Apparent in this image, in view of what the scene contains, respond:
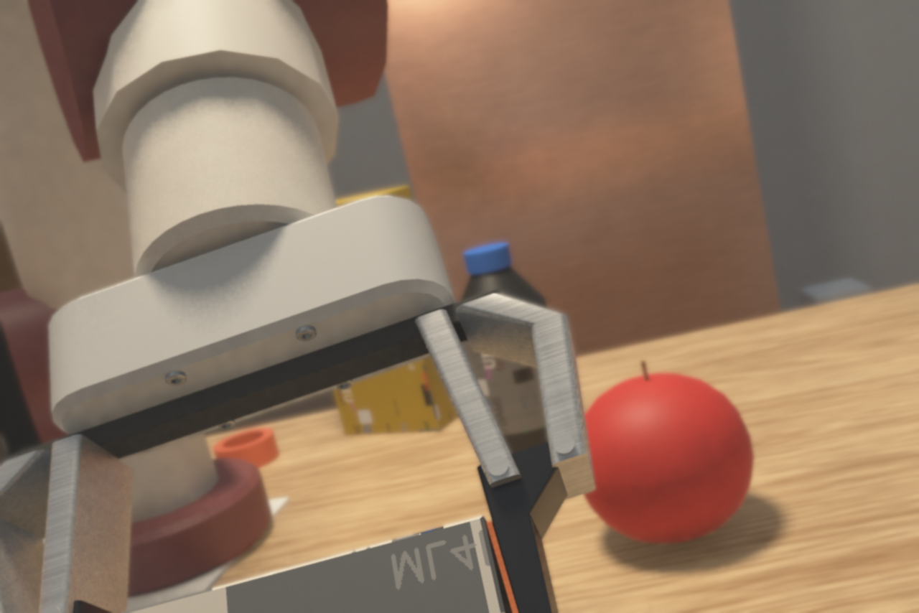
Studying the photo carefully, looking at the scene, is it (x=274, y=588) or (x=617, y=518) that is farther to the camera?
(x=617, y=518)

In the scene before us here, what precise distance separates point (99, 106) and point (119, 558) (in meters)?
0.127

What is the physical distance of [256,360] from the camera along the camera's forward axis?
0.769 feet

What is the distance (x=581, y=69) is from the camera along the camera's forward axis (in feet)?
5.417

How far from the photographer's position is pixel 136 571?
51.4 centimetres

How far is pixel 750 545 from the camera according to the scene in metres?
0.427

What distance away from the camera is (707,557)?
0.426 m

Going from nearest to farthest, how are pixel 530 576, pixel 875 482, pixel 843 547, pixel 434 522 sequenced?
1. pixel 530 576
2. pixel 843 547
3. pixel 875 482
4. pixel 434 522

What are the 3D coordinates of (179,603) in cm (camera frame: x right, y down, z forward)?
(-6.0, 6.4, 20.3)

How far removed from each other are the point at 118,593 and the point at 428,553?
0.086m

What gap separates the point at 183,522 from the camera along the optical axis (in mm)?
520

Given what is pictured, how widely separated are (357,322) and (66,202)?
320 mm

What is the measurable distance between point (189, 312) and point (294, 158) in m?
0.052

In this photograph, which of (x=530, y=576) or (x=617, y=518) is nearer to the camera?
(x=530, y=576)

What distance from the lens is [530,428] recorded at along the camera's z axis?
600 millimetres

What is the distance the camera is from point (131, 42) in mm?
266

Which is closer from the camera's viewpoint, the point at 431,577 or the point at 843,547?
the point at 431,577

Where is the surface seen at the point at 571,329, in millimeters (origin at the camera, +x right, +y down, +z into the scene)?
(207, 42, 1744)

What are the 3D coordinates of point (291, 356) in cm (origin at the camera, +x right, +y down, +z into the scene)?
(-4.2, 1.3, 23.7)

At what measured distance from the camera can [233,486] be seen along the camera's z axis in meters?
0.557

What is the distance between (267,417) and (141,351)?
3.785m

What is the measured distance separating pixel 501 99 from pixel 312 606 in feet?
5.032

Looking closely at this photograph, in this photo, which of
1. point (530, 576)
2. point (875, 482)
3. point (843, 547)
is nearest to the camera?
point (530, 576)
